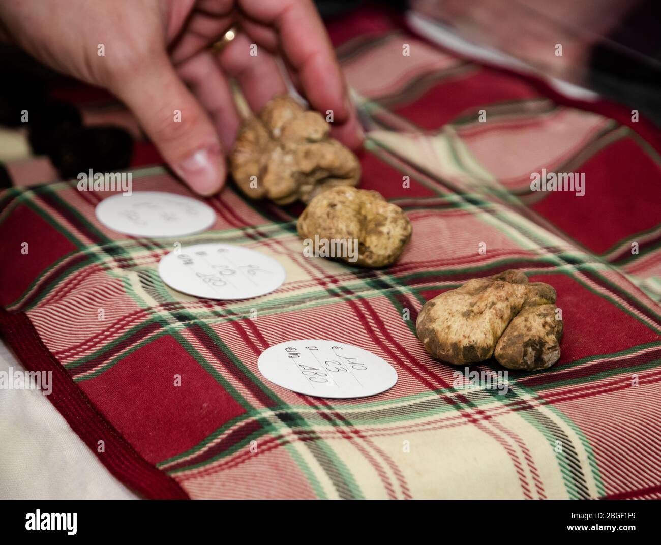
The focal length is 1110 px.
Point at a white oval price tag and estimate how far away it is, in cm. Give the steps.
Pixel: (326, 369)
Endpoints: (257, 360), (396, 377)
Size in the image = sqrt((396 - 257)^2 + (377 - 360)^2) = 140 px
Real size ≈ 4.0 cm
Depth = focal length * real size / size in the image = 1110 * 4.0 / 140 = 31.7 cm
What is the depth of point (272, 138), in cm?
40.5
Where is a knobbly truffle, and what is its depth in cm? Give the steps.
Pixel: (493, 322)
Endpoints: (416, 324), (561, 322)
Size in the image = sqrt((561 - 416)^2 + (324 - 322)^2) = 145 px
Real size ≈ 4.2 cm
Depth = focal length * real size / size in the image = 1110 * 4.2 / 145 = 32.2 cm
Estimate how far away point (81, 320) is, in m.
0.337
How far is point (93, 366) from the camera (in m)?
0.323
